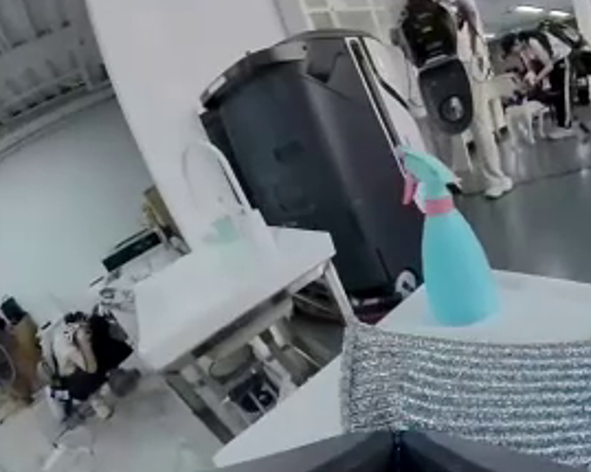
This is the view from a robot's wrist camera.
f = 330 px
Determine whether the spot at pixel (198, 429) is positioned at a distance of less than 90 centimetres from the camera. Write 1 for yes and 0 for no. 0
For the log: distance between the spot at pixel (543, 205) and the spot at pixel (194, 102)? About 1851 millimetres apart.
